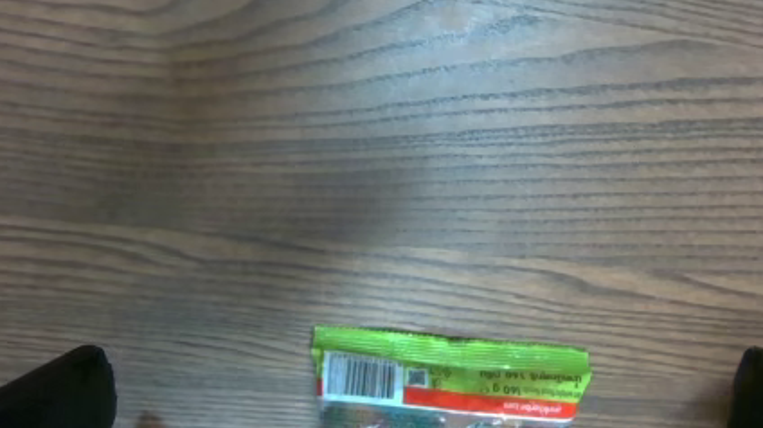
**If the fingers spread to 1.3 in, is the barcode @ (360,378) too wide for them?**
no

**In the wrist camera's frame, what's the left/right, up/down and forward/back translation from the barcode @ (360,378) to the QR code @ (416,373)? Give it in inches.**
right: 1.0 in / up: 0.0 in / forward: 0.3 in

